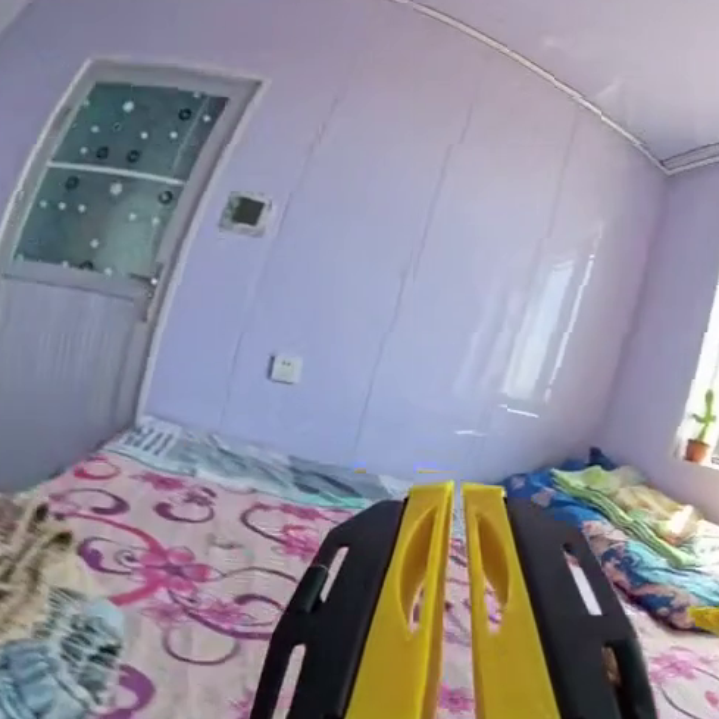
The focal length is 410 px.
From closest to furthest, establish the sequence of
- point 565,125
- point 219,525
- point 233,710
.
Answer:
1. point 233,710
2. point 219,525
3. point 565,125

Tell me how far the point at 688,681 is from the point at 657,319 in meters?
2.012

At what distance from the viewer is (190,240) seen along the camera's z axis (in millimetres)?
1680

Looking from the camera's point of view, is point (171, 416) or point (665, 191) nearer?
point (171, 416)

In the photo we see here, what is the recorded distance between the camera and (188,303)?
1.673 metres

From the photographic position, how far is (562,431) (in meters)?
2.001

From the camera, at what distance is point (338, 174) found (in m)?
1.784

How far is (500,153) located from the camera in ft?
6.281

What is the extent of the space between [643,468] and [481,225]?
144.3 cm

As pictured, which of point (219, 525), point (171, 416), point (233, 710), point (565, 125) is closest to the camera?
point (233, 710)

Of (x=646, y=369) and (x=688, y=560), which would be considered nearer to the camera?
(x=688, y=560)

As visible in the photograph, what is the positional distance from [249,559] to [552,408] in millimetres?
1770

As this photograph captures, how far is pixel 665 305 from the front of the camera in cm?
193.1

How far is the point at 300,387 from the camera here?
1.742m

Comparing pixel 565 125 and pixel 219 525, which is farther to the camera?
pixel 565 125

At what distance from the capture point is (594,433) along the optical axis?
6.709ft

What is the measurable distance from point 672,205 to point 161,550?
2954mm

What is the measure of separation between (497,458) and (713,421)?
44.02 inches

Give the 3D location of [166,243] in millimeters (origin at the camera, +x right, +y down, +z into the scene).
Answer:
(-792, -505, 1670)

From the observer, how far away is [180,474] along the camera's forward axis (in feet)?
3.453

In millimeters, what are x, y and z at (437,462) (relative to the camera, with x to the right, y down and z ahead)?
(354, 468, 1854)

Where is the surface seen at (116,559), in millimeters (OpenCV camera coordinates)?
(-400, 274, 559)

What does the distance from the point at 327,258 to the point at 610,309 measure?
152.2 cm
